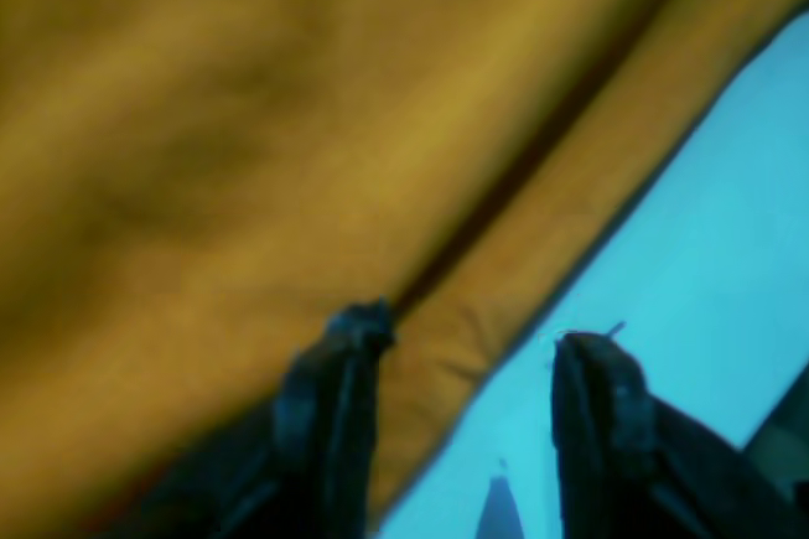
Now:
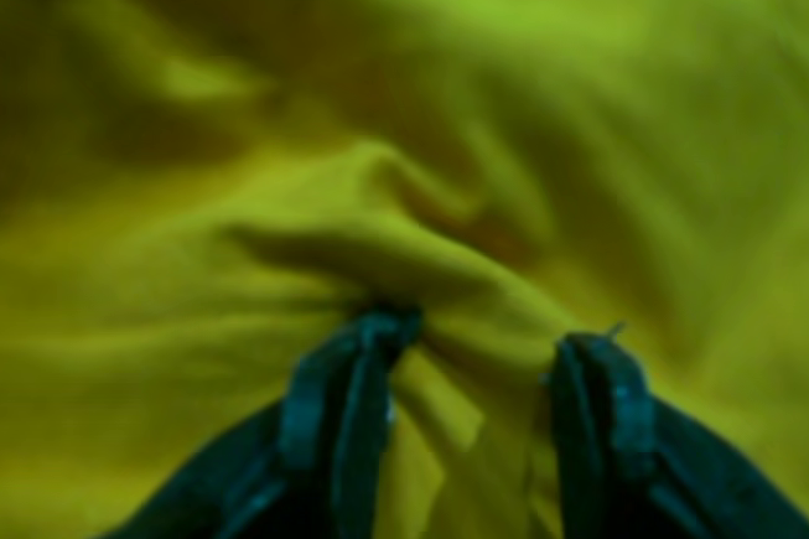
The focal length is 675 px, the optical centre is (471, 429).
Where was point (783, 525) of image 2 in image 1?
on the gripper
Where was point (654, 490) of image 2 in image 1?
on the gripper
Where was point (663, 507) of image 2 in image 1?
on the gripper
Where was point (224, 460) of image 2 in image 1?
on the gripper
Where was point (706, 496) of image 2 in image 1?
on the gripper
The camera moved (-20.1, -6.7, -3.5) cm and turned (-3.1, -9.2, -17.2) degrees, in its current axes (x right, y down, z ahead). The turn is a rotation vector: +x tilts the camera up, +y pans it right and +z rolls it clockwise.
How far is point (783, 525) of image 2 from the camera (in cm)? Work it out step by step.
Match in image 1: it moves with the camera, so can't triangulate
Estimated depth ≈ 6.8 cm
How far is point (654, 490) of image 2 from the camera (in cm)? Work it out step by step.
Match in image 1: it moves with the camera, so can't triangulate
Estimated depth ≈ 7.4 cm
